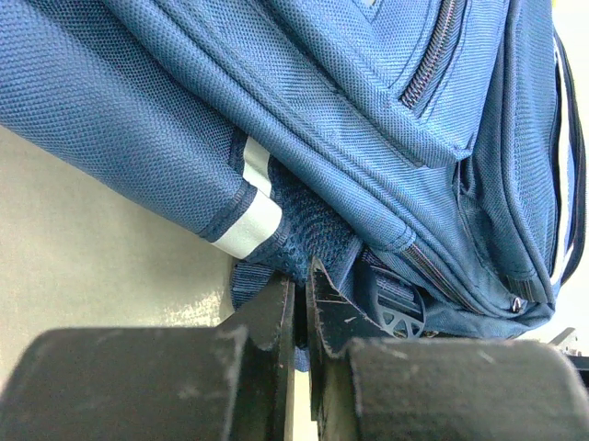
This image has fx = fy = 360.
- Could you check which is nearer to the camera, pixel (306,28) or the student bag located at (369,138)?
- Pixel (306,28).
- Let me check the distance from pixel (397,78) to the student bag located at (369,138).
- 2.1 centimeters.
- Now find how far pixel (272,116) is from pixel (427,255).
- 9.6 centimeters.
